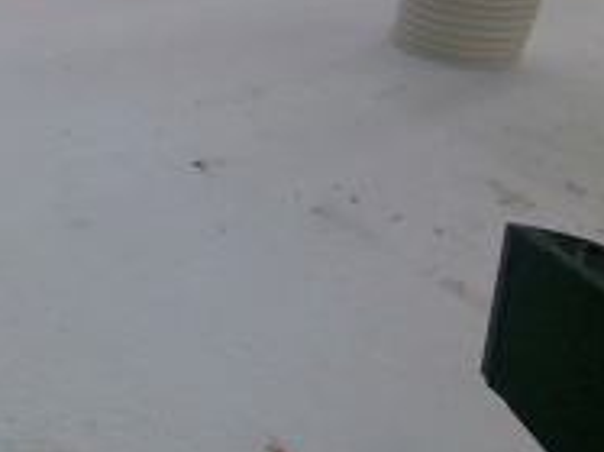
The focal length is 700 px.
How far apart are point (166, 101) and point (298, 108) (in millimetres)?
60

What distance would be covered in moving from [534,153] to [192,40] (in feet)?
0.603

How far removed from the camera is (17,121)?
0.275 meters

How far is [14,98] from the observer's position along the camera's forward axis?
0.292 metres

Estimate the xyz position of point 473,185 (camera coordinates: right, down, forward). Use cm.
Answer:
(6.3, -1.5, 28.7)

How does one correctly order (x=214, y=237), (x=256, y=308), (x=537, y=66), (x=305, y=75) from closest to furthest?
(x=256, y=308) < (x=214, y=237) < (x=305, y=75) < (x=537, y=66)

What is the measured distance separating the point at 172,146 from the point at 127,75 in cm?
7.6

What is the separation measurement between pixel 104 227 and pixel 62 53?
0.163 meters

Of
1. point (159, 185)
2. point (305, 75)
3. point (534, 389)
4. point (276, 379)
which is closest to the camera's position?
point (534, 389)

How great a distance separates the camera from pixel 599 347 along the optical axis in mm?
89

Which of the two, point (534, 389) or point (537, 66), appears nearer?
point (534, 389)

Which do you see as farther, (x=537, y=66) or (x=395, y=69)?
(x=537, y=66)

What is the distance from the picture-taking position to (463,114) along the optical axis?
347 mm

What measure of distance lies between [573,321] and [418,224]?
6.37 inches

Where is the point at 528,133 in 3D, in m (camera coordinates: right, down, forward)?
(0.097, -0.040, 0.338)

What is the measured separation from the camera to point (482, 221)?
266 mm

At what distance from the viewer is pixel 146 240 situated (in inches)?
8.67

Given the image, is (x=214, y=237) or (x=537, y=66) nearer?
(x=214, y=237)

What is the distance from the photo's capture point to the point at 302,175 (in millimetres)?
273

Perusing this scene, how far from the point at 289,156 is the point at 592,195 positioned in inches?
4.58

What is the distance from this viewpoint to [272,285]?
211 millimetres

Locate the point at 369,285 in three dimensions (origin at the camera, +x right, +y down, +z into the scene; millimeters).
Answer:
(19, 18, 220)

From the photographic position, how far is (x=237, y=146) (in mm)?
286
